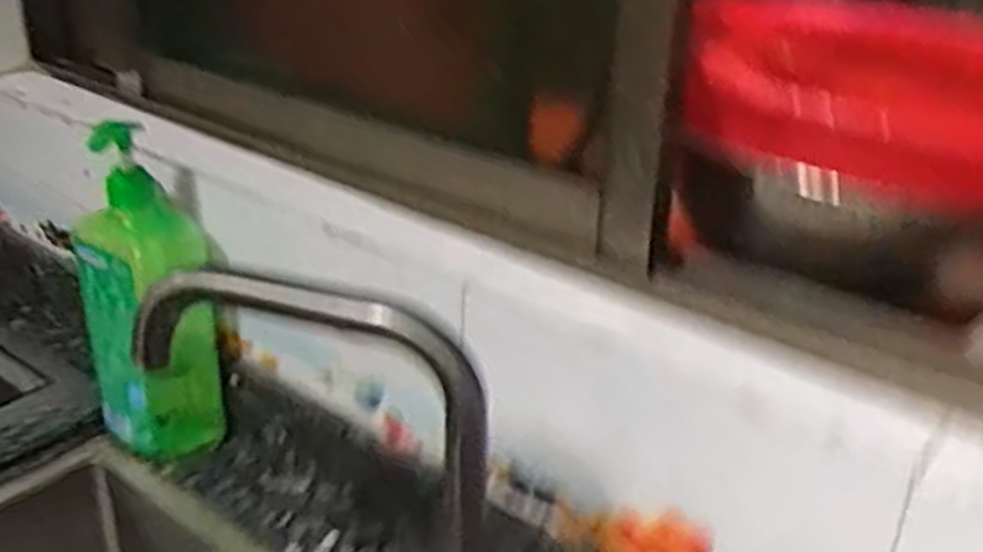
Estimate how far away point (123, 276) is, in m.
0.758
